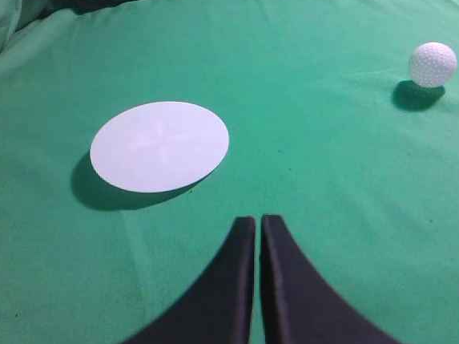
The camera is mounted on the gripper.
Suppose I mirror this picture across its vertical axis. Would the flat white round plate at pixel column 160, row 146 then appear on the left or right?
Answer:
Right
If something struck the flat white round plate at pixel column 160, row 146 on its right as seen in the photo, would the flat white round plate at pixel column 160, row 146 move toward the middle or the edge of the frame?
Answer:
The edge
